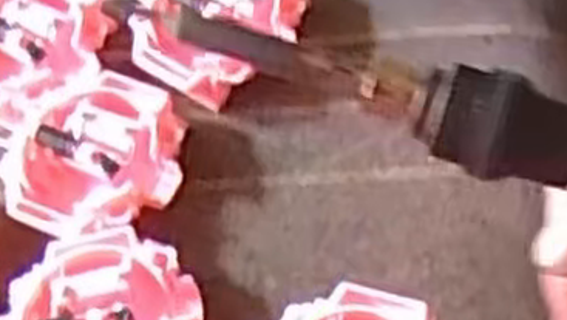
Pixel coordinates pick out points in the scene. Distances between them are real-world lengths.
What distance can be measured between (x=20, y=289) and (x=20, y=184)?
3.3 centimetres

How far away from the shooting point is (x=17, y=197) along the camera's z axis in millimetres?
343

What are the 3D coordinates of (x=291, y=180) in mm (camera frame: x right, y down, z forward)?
(2, 6, 342)

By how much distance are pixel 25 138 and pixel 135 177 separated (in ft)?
0.122

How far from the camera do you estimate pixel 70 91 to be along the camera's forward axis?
0.361 m

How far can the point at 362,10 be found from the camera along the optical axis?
0.374 m

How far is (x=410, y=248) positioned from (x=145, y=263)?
7.2 cm

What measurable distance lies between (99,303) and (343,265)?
0.066 meters

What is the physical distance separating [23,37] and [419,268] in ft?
0.482

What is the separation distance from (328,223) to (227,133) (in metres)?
0.044

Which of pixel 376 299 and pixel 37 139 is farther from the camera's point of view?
pixel 37 139

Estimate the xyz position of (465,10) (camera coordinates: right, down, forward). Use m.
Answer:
(0.056, -0.046, 0.361)

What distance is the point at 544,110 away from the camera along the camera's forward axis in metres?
0.242

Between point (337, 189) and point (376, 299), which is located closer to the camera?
point (376, 299)

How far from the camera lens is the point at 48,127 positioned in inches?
13.96

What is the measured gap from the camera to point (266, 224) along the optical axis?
0.337 metres

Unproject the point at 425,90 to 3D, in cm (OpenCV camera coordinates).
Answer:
(2.9, -1.4, 24.3)

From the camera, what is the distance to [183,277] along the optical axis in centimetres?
32.1

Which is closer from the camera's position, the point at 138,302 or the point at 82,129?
the point at 138,302

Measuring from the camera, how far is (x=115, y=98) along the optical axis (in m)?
0.357

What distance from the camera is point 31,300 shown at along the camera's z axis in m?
0.323
